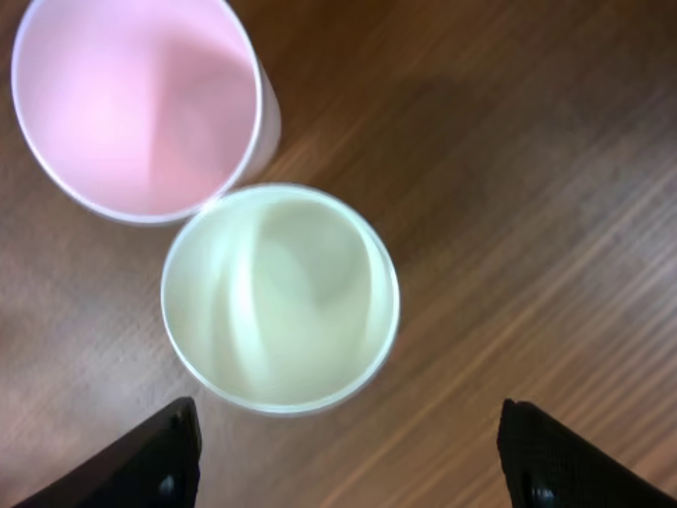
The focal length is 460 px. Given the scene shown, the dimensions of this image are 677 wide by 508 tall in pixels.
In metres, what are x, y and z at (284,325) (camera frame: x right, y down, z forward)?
(-0.027, 0.036, 0.231)

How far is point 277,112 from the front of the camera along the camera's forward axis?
0.674 ft

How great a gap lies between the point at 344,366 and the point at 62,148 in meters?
0.120

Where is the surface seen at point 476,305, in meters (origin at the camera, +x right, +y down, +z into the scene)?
(0.070, 0.026, 0.229)

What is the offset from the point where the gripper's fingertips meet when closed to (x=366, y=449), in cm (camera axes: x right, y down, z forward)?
(1.1, 7.1, 15.3)

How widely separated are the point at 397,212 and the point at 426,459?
135 mm

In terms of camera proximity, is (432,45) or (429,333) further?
(429,333)

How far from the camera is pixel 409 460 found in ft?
0.810

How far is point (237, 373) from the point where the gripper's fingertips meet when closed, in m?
0.085

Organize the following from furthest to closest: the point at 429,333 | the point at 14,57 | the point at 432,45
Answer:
the point at 429,333 > the point at 432,45 > the point at 14,57

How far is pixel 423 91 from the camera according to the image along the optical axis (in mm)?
212

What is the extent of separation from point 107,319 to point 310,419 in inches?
4.69

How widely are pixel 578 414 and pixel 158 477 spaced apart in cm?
22.9

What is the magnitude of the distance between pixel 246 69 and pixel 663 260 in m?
0.222

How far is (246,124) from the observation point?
0.721ft

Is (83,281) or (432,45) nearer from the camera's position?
(432,45)

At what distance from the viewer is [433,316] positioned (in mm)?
231

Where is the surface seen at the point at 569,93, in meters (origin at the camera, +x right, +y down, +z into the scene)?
(0.108, -0.075, 0.207)

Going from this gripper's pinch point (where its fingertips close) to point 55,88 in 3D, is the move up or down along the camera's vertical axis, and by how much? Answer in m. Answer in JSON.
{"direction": "up", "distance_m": 0.089}

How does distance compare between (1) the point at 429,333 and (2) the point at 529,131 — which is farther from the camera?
(1) the point at 429,333

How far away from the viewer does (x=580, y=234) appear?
219mm

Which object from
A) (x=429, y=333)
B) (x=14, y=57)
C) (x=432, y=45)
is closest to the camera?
(x=14, y=57)

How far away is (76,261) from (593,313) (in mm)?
265

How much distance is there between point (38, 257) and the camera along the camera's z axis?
24.1 cm

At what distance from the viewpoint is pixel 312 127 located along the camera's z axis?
0.719 ft

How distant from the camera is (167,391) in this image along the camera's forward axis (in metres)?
0.250

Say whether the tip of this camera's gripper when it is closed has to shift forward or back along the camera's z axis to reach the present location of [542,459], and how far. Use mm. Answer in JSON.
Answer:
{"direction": "back", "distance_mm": 20}
